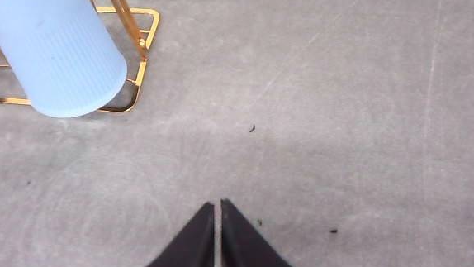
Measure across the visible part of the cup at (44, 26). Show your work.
Actual size: about 6.7 cm
Edges: (2, 50), (89, 1)
Size in pixels = sqrt((89 - 2)^2 + (50 - 1)^2) = 100 px
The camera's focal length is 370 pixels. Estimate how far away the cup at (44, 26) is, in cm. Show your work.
Distance from the camera = focal length * actual size / size in pixels = 370 * 6.7 / 100 = 24.8 cm
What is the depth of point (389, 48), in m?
0.346
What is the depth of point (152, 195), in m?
0.300
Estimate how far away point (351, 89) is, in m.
0.329
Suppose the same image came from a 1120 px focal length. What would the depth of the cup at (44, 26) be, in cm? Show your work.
Distance from the camera = focal length * actual size / size in pixels = 1120 * 6.7 / 100 = 75.0 cm
